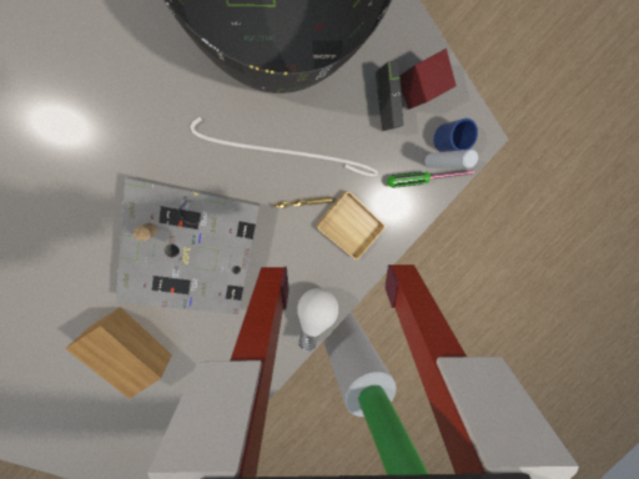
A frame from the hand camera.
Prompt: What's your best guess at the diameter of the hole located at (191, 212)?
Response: 2.6 centimeters

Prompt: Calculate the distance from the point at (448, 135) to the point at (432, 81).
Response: 6.6 centimeters

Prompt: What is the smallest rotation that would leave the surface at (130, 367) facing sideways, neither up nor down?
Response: 90°

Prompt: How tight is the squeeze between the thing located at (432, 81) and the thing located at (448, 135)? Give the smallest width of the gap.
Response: 3.7 centimeters

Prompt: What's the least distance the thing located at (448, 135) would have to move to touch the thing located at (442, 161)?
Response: 0.6 centimeters

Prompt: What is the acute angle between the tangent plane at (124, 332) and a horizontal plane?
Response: 90°

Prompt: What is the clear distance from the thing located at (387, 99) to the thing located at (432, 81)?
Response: 1.4 centimeters

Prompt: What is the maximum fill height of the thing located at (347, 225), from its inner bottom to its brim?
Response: 1.0 centimeters

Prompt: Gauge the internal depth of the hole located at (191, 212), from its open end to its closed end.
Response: 0.4 centimeters

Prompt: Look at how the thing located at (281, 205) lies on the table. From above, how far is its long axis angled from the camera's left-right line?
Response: 5°

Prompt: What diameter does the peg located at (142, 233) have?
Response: 1.5 centimeters

